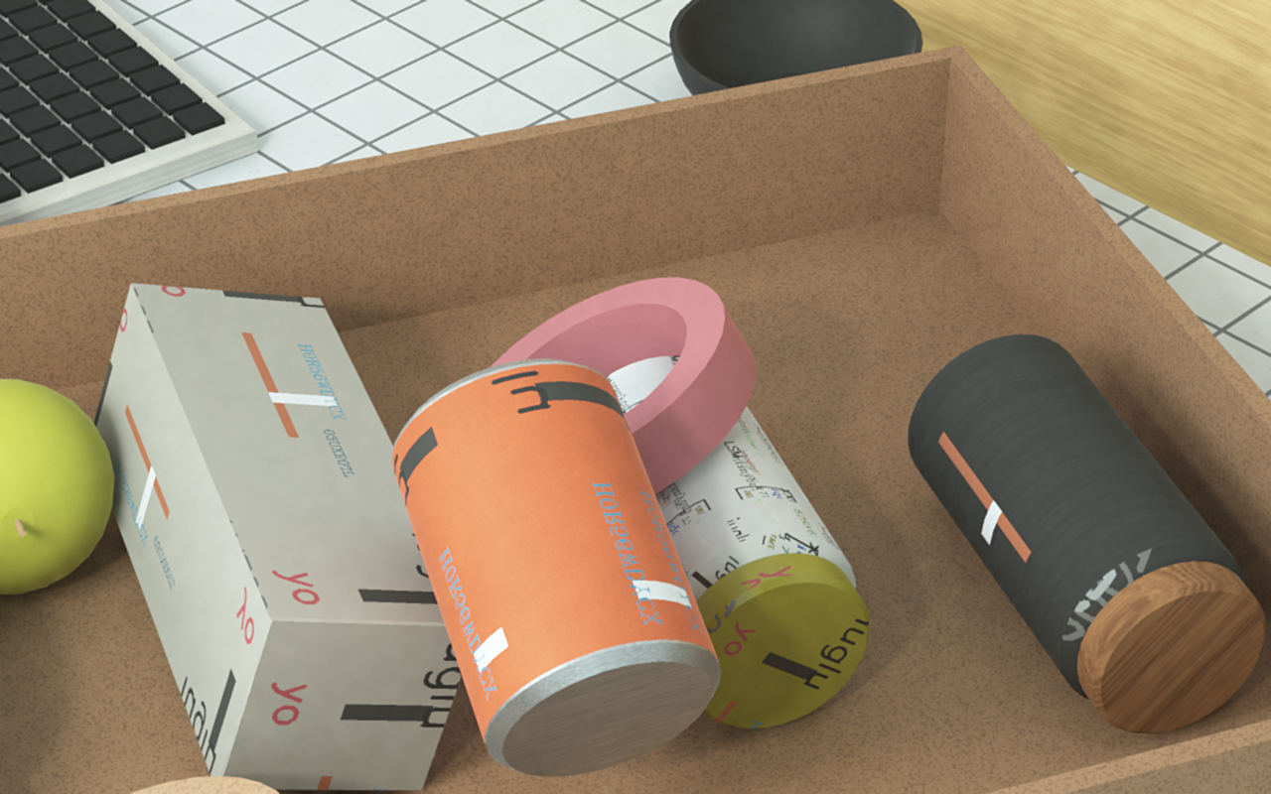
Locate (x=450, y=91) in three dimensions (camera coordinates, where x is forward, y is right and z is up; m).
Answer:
(1.378, -0.081, 0.133)

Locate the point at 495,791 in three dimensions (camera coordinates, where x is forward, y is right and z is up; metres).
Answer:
(1.026, -0.045, -0.128)

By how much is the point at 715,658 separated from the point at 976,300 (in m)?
0.346

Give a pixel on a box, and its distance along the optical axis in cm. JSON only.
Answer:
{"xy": [274, 542], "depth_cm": 99.6}

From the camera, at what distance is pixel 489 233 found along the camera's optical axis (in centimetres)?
122.7

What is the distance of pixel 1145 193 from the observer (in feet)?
5.000

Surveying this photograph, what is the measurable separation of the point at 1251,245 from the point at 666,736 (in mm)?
618

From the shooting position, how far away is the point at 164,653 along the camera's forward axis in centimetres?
107.9

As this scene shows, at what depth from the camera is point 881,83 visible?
4.108 ft

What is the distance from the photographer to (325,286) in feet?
3.985

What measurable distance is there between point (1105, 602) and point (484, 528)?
0.213 meters

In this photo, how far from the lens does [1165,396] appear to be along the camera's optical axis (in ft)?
3.724

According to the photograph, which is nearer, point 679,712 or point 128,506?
point 679,712

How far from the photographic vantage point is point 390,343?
48.17 inches

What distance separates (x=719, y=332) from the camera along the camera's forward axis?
105.7 centimetres

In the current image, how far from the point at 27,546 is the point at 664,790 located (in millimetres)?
231

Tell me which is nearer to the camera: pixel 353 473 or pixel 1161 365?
pixel 353 473

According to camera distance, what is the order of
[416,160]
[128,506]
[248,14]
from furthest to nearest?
[248,14]
[416,160]
[128,506]
